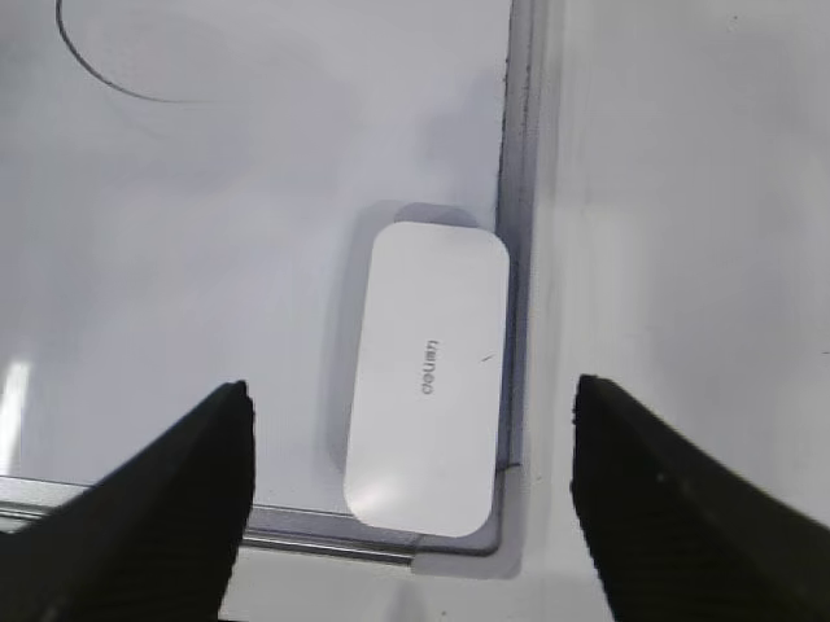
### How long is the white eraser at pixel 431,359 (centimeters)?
13.0cm.

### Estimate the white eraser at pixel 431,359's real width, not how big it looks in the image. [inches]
2.4in.

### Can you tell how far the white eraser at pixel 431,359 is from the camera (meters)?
0.266m.

